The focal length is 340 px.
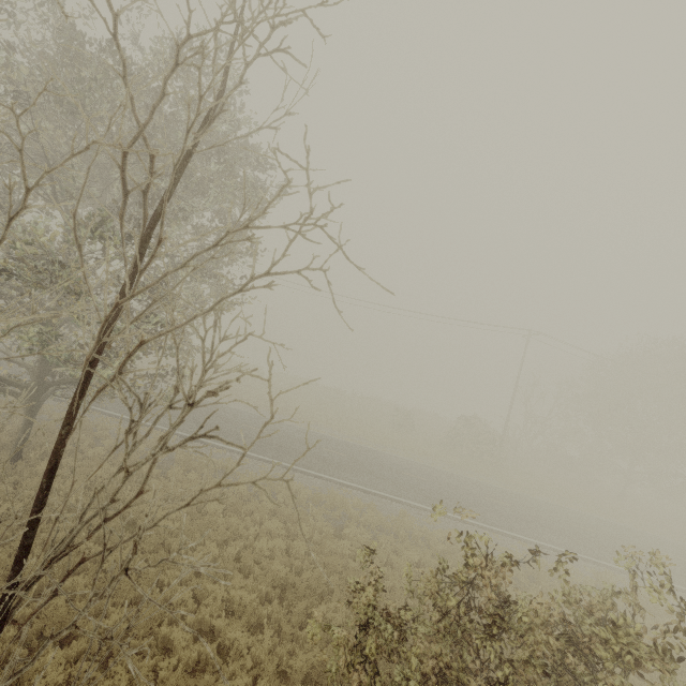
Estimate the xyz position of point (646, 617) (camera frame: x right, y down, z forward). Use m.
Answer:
(11.23, 10.16, 12.67)

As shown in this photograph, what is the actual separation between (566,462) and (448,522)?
70.6 ft

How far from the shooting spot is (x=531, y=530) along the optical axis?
57.5ft

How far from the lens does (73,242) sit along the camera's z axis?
7.04 m

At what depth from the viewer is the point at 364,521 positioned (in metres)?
13.8

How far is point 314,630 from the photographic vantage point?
5492 millimetres

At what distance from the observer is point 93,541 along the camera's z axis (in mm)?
9188

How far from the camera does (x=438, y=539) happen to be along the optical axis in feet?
47.1

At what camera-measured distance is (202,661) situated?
22.7 ft

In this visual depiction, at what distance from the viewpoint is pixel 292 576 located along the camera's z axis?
924 centimetres

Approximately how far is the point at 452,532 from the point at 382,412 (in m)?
24.6

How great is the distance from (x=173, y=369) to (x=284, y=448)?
844 centimetres

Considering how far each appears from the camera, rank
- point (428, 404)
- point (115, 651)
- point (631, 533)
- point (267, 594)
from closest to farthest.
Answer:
point (115, 651) < point (267, 594) < point (631, 533) < point (428, 404)

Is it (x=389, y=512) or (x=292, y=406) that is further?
(x=292, y=406)

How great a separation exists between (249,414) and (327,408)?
9433 mm

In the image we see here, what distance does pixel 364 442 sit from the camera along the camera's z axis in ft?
84.9

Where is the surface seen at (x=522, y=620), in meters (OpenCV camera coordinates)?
(2.51, 3.87, 4.79)

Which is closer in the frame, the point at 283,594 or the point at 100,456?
the point at 283,594

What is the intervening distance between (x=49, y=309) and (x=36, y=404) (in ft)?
10.6

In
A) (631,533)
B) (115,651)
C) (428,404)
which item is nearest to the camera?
(115,651)

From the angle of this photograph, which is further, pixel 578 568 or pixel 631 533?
pixel 631 533

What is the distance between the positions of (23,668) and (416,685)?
509 centimetres
